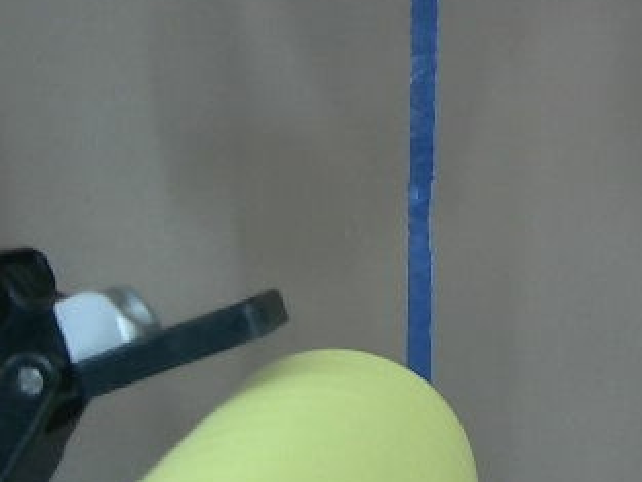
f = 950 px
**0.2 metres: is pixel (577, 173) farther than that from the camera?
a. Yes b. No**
a. Yes

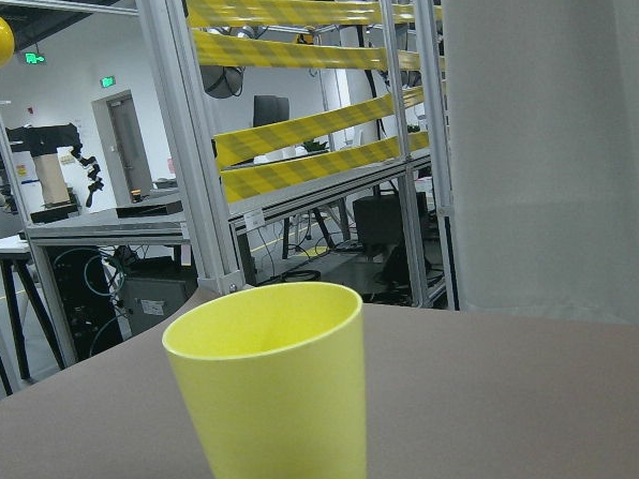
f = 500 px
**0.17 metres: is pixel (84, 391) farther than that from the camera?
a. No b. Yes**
b. Yes

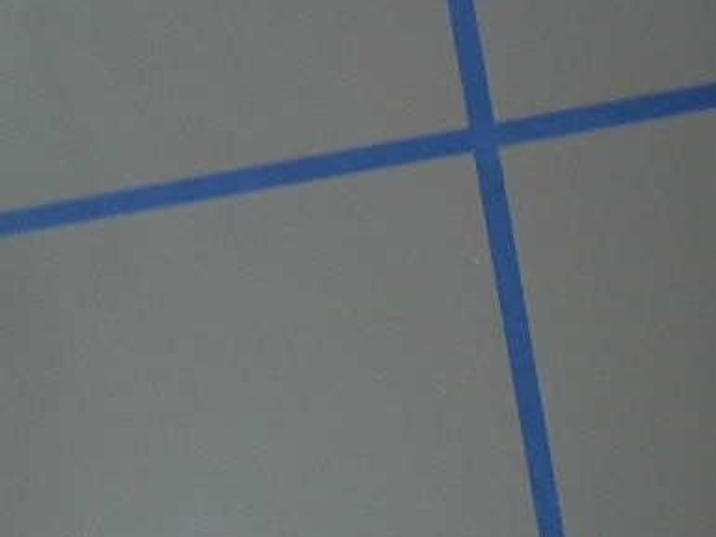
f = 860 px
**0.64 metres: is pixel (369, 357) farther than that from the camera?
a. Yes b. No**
b. No

